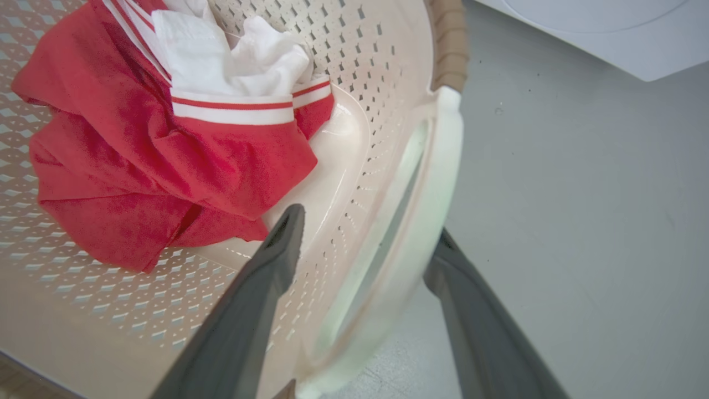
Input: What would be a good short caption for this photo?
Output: Gripper at a laundry basket's handle
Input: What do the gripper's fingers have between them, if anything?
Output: The pale handle on the rim of the basket is between the fingers, though it's unclear whether they're touching it.
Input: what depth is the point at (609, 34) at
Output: 19.9 cm from the camera.
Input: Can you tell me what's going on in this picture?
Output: A gripper's two dark fingers are positioned on either side of the rim of a pale perforated basket with red and white clothing inside, above a grey floor.
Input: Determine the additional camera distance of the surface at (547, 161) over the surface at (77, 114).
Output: It's 7.9 cm deeper.
